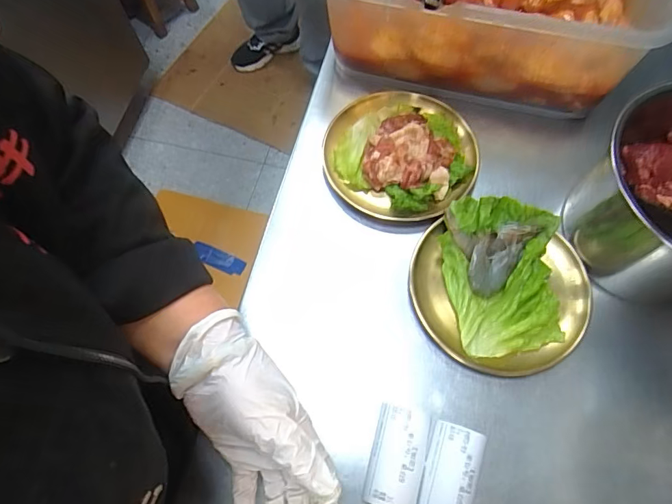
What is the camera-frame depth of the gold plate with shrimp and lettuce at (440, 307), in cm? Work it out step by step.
Edges: (407, 291), (592, 291)
Physical span parallel to the image plane ≈ 17.8 cm
Apparent span = 592 - 407 = 185 px
Focal length ≈ 450 px
Depth = focal length · physical span / apparent span = 450 · 17.8 / 185 = 43.3 cm
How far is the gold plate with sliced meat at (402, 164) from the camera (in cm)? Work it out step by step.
Edges: (323, 158), (480, 158)
Physical span parallel to the image plane ≈ 16.8 cm
Apparent span = 480 - 323 = 157 px
Depth = focal length · physical span / apparent span = 450 · 16.8 / 157 = 48.2 cm
